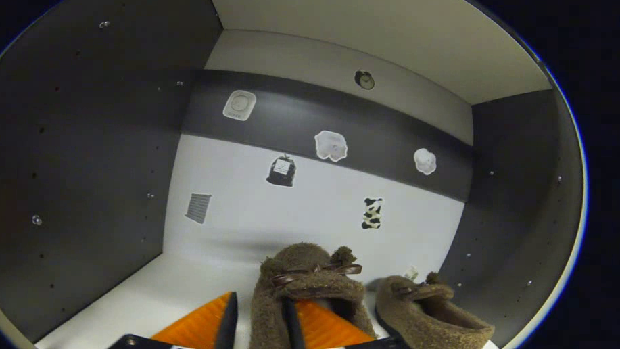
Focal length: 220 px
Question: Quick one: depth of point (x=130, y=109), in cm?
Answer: 13 centimeters

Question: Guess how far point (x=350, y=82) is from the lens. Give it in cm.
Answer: 29 centimeters

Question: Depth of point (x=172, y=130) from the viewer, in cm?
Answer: 23 centimeters

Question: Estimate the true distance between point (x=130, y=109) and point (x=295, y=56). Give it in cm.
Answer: 24 centimeters

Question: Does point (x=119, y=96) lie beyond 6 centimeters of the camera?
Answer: yep

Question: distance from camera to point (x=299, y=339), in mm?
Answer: 68 millimeters

